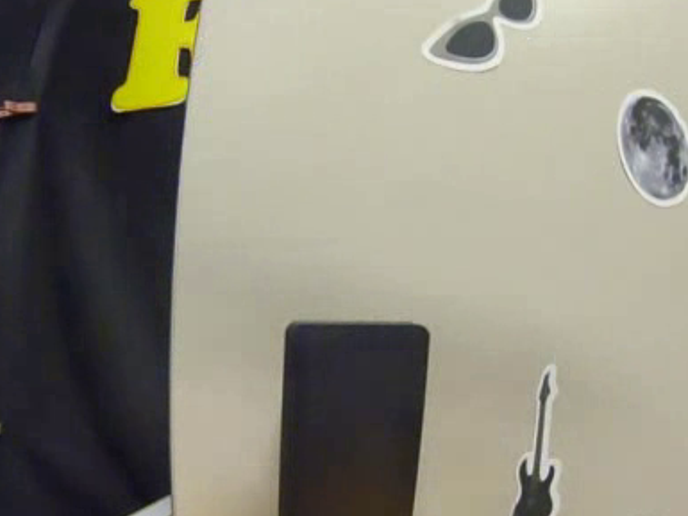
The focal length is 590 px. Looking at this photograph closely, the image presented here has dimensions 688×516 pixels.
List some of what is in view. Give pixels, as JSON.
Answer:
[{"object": "cabinet door", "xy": [436, 227]}, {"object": "moon", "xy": [656, 149]}, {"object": "guitar", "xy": [536, 466]}]

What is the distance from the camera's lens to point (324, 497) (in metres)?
0.111

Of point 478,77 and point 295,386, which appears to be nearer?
point 295,386

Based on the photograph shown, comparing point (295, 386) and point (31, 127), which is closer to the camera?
point (295, 386)

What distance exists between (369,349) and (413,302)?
0.121ft

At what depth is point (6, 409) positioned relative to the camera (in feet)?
2.918

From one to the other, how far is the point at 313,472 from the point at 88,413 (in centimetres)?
90.0

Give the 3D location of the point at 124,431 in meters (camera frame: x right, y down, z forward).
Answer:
(-0.355, 0.314, 0.857)

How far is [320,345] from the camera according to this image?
0.113 meters

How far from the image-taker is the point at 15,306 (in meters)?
0.897

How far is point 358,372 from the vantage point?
0.115m

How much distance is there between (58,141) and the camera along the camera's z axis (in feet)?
2.991

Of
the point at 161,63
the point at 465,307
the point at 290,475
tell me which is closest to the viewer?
the point at 290,475

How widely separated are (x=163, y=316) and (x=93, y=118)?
40.4 cm

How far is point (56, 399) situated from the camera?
34.81 inches

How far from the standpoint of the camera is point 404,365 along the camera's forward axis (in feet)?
0.389

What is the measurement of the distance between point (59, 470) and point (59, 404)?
14.3 cm

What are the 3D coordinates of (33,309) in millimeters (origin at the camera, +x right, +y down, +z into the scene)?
(-532, 92, 901)
